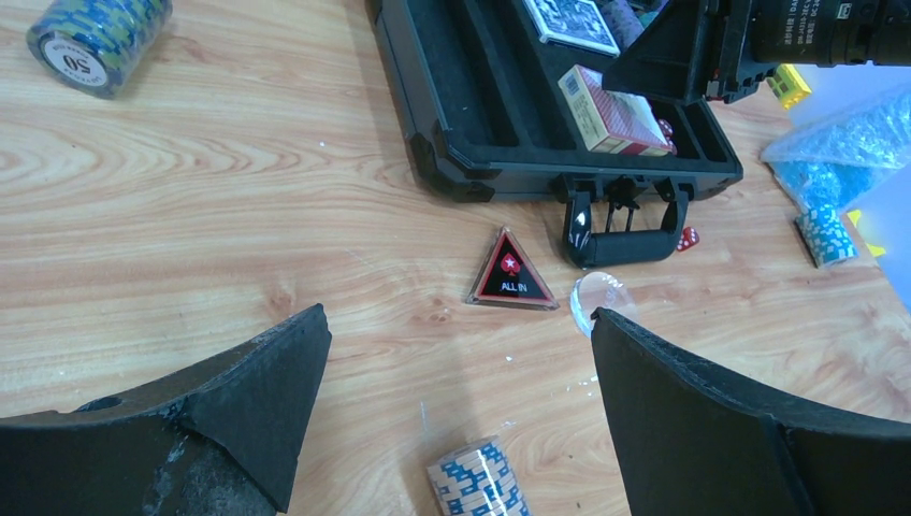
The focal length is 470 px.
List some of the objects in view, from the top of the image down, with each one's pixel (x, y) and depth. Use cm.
- black plastic case: [483, 111], 34.2 cm
- clear plastic bag: [836, 160], 55.0 cm
- red die: [690, 238], 42.1 cm
- blue white poker chip stack: [829, 243], 53.0 cm
- black triangular all-in button: [508, 278], 31.5 cm
- clear plastic disc: [595, 290], 35.0 cm
- blue white poker chip stack: [476, 478], 21.6 cm

